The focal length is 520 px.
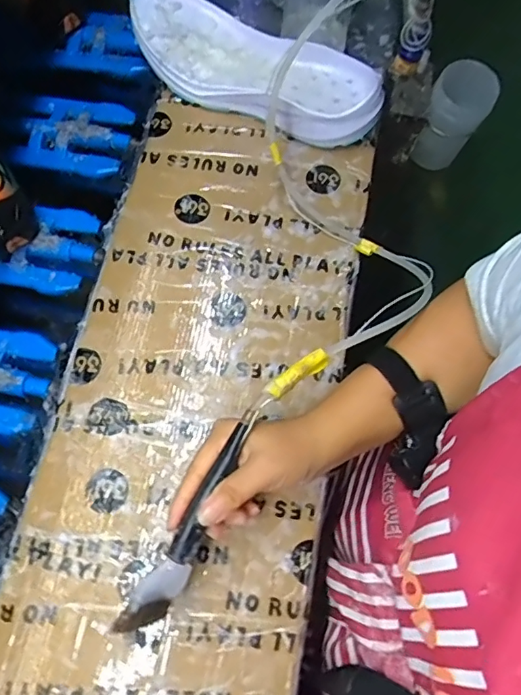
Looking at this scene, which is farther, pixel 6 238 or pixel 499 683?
pixel 6 238

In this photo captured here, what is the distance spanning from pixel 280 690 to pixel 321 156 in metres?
0.472

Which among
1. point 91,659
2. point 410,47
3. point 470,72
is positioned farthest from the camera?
point 470,72

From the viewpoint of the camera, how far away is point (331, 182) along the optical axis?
0.525m

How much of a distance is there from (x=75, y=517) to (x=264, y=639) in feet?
0.564

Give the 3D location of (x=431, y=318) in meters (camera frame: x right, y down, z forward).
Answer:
(0.138, -0.024, 0.422)

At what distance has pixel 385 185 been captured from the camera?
1.089 m

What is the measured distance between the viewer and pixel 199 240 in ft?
1.622

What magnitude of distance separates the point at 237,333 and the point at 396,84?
1.233 ft

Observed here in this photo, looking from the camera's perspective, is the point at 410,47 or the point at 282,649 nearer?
the point at 282,649

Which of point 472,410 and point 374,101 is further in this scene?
point 374,101

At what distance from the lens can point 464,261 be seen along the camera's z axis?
4.327 ft

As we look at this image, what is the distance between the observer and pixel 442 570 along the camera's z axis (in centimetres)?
26.5

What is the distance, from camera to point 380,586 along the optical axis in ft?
1.327

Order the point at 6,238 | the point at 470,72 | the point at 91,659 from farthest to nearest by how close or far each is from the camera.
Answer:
1. the point at 470,72
2. the point at 6,238
3. the point at 91,659

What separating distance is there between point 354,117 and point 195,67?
0.175 meters

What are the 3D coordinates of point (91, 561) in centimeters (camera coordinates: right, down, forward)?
(-13.1, 16.5, 40.6)

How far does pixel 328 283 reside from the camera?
0.486 meters

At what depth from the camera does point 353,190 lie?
0.522 meters

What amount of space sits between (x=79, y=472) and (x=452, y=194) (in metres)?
0.951

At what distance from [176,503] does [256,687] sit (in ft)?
0.497

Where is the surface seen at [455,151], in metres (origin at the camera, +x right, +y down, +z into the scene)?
(0.266, -0.268, 0.708)

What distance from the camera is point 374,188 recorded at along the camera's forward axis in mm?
1130
